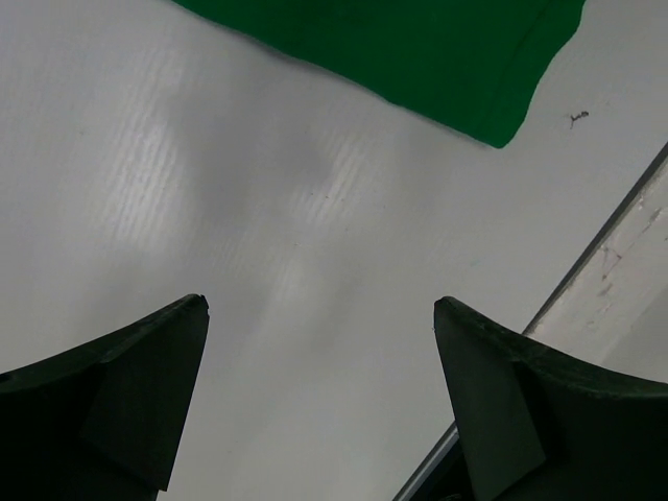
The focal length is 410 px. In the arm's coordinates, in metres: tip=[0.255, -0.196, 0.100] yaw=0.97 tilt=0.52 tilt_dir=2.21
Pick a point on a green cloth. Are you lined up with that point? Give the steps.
Green cloth: pixel (464, 63)
Going straight down, the gripper lands at: (297, 224)
Offset right in the image ≈ 0.087 m
Offset up in the image ≈ 0.083 m
Image right, in the arm's axes = (cos(yaw), sin(yaw)) = (cos(0.97), sin(0.97)) = (0.565, 0.825)
Image up, in the arm's axes = (-sin(yaw), cos(yaw)) = (-0.825, 0.565)
Move = offset right × image right + offset up × image up = 0.087 × (0.565, 0.825) + 0.083 × (-0.825, 0.565) = (-0.019, 0.119) m
Target = tip + move = (0.255, -0.196) + (-0.019, 0.119) = (0.236, -0.077) m
Distance to move = √((-0.019)² + 0.119²) = 0.121 m
Lined up (within 0.02 m)? 0.121 ≥ 0.02, so no
